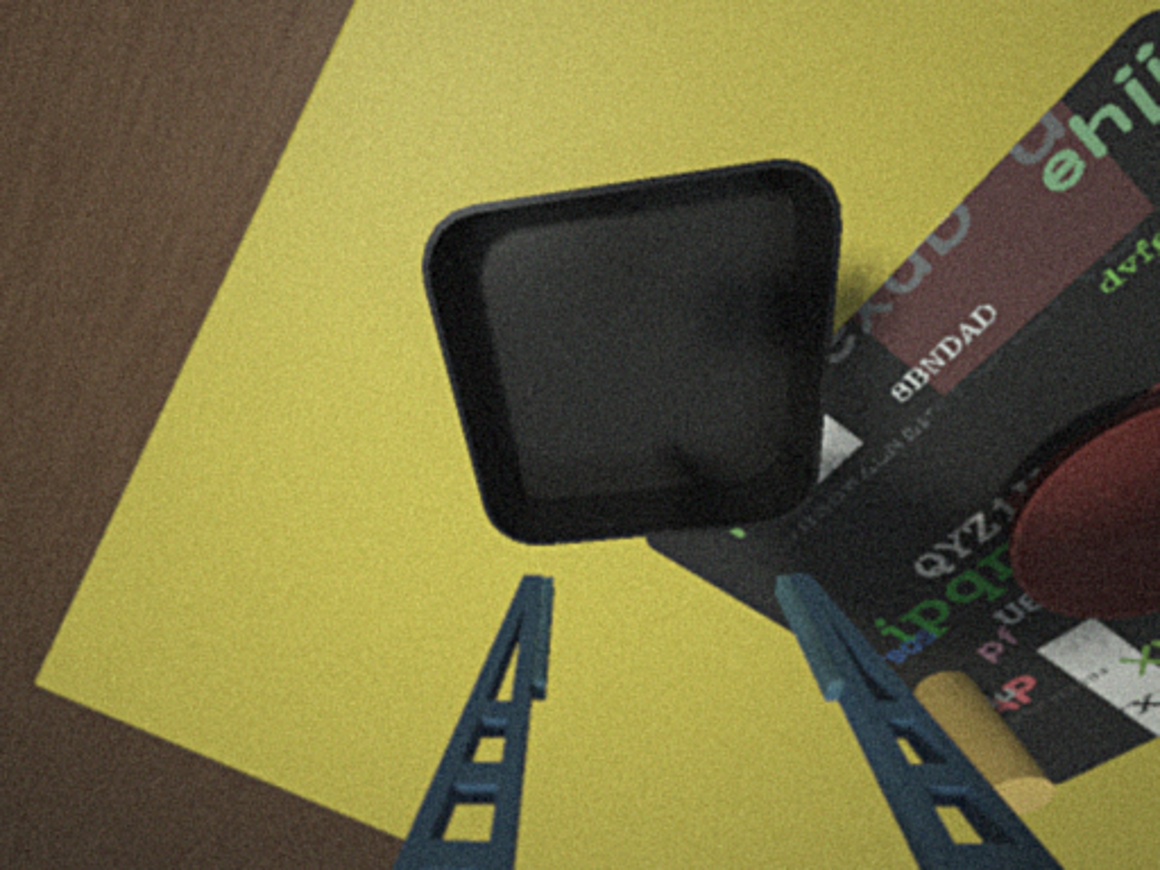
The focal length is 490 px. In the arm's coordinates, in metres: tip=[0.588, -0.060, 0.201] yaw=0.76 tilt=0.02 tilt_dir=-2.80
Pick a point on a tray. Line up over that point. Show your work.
Tray: pixel (642, 350)
Where the gripper would land: (628, 372)
Error right in the picture ≈ 0.006 m
Error up in the picture ≈ 0.011 m
Picture right, in the arm's axes = (cos(yaw), sin(yaw)) = (cos(0.76), sin(0.76)) = (0.725, 0.689)
Picture up, in the arm's axes = (-sin(yaw), cos(yaw)) = (-0.689, 0.725)
Move = error right × picture right + error up × picture up = 0.006 × (0.725, 0.689) + 0.011 × (-0.689, 0.725) = (-0.003, 0.012) m
Goal = tip + move = (0.588, -0.060) + (-0.003, 0.012) = (0.585, -0.048) m
Distance to move = √((-0.003)² + 0.012²) = 0.012 m
Lined up before moving (within 0.02 m)? 0.012 < 0.02, so yes
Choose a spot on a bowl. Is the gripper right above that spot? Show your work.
Bowl: pixel (1095, 524)
Where the gripper would land: (628, 372)
Error right in the picture ≈ 0.237 m
Error up in the picture ≈ -0.080 m
Picture right, in the arm's axes = (cos(yaw), sin(yaw)) = (cos(0.76), sin(0.76)) = (0.725, 0.689)
Picture up, in the arm's axes = (-sin(yaw), cos(yaw)) = (-0.689, 0.725)
Move = error right × picture right + error up × picture up = 0.237 × (0.725, 0.689) + (-0.080) × (-0.689, 0.725) = (0.227, 0.105) m
Goal = tip + move = (0.588, -0.060) + (0.227, 0.105) = (0.815, 0.045) m
Distance to move = √(0.227² + 0.105²) = 0.250 m
Lined up (within 0.02 m)? 0.250 ≥ 0.02, so no
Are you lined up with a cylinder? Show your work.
Cylinder: pixel (986, 739)
Where the gripper would land: (628, 372)
Error right in the picture ≈ 0.198 m
Error up in the picture ≈ -0.197 m
Picture right, in the arm's axes = (cos(yaw), sin(yaw)) = (cos(0.76), sin(0.76)) = (0.725, 0.689)
Picture up, in the arm's axes = (-sin(yaw), cos(yaw)) = (-0.689, 0.725)
Move = error right × picture right + error up × picture up = 0.198 × (0.725, 0.689) + (-0.197) × (-0.689, 0.725) = (0.279, -0.006) m
Goal = tip + move = (0.588, -0.060) + (0.279, -0.006) = (0.867, -0.066) m
Distance to move = √(0.279² + (-0.006)²) = 0.279 m
Lined up (within 0.02 m)? 0.279 ≥ 0.02, so no
